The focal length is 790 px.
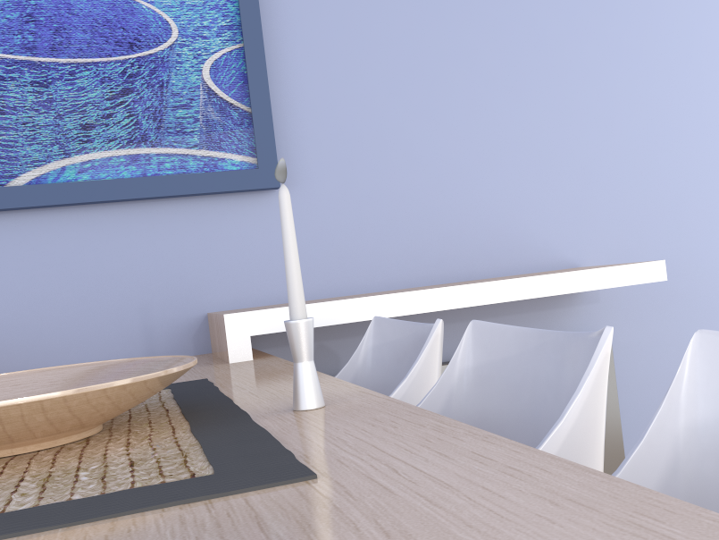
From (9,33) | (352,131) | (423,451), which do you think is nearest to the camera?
(423,451)

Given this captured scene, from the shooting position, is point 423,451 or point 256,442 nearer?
point 423,451

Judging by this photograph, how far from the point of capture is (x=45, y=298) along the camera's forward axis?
2287 millimetres

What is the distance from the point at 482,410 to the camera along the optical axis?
136 cm

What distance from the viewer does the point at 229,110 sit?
2385mm

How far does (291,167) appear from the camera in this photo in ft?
8.19

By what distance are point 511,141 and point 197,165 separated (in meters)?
1.07

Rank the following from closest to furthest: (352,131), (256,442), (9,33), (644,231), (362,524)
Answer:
(362,524) → (256,442) → (9,33) → (352,131) → (644,231)

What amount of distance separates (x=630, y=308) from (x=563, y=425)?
1.99 meters

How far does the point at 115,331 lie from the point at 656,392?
1871mm

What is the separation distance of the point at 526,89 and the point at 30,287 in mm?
1717

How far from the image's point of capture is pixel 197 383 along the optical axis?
5.12ft

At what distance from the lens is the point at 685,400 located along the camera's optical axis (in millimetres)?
819

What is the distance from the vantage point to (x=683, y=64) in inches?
115

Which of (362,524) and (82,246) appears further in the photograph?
(82,246)

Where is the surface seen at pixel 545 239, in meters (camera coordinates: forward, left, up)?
(2.73, -0.64, 0.11)

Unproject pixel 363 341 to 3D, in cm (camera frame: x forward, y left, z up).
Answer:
(196, -1, -18)

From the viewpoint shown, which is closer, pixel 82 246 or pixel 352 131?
pixel 82 246

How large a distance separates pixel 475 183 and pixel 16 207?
1418 millimetres

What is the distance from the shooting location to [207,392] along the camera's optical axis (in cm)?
138

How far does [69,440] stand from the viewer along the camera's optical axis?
1019 millimetres

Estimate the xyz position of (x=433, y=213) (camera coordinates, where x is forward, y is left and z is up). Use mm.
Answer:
(2623, -246, 188)

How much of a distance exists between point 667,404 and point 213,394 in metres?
0.78
